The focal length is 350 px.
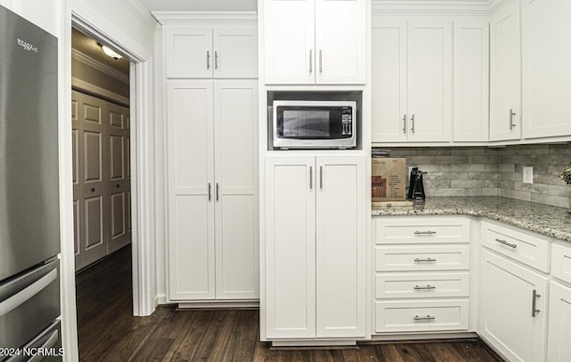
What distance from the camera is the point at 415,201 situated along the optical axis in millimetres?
2741

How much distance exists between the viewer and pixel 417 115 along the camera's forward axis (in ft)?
8.80

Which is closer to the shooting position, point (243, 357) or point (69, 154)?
point (69, 154)

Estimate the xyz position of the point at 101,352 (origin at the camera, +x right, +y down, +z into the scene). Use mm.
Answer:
(-1210, 1127, 2300)

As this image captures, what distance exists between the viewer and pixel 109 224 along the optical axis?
15.1 ft

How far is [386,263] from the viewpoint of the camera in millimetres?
2309

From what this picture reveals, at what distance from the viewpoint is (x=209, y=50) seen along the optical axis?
9.33 feet

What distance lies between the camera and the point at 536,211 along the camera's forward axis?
2.17 m

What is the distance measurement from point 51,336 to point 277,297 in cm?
124

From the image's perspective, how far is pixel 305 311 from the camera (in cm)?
227

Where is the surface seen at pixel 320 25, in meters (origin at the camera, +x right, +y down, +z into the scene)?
(0.22, -0.99, 2.22)

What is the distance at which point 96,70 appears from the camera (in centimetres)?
417

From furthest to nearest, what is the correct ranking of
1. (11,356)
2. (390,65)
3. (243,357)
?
(390,65) > (243,357) > (11,356)

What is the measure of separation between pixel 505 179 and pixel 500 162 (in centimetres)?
16

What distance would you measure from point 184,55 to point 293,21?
1077mm

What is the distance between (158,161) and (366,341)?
211 centimetres

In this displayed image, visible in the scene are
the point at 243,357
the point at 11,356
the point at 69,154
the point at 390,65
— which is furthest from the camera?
the point at 390,65

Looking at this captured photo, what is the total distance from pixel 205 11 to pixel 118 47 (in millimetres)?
769

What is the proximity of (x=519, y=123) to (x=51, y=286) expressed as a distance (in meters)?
2.83

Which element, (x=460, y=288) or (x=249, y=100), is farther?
(x=249, y=100)

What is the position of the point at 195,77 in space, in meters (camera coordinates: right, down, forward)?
(-0.74, -0.85, 2.85)

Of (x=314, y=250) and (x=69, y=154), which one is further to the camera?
(x=314, y=250)

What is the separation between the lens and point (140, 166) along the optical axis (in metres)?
2.78
